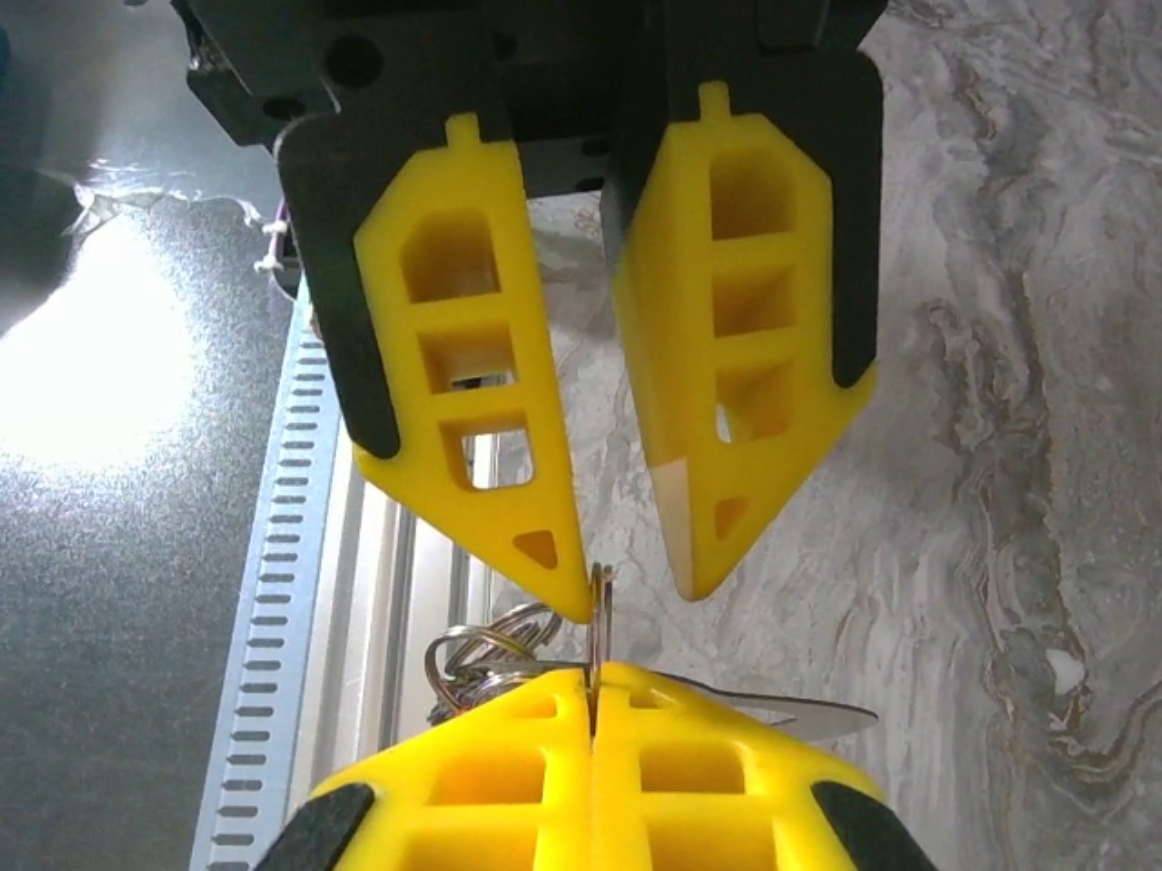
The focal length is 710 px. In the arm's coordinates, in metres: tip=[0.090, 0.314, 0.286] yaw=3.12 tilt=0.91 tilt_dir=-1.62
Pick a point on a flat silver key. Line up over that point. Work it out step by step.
Flat silver key: pixel (807, 712)
Spot straight below the gripper: (571, 767)
Error right in the picture ≈ 0.116 m
Error up in the picture ≈ 0.023 m
Picture right, in the arm's axes = (cos(yaw), sin(yaw)) = (cos(3.12), sin(3.12)) = (-1.000, 0.022)
Picture up, in the arm's axes = (-sin(yaw), cos(yaw)) = (-0.022, -1.000)
Move = error right * picture right + error up * picture up = 0.116 * (-1.000, 0.022) + 0.023 * (-0.022, -1.000) = (-0.117, -0.020) m
Goal = tip + move = (0.090, 0.314) + (-0.117, -0.020) = (-0.027, 0.294) m
Distance to move = sqrt((-0.117)^2 + (-0.020)^2) = 0.119 m
Lined up before moving (within 0.02 m)? 0.119 >= 0.02, so no
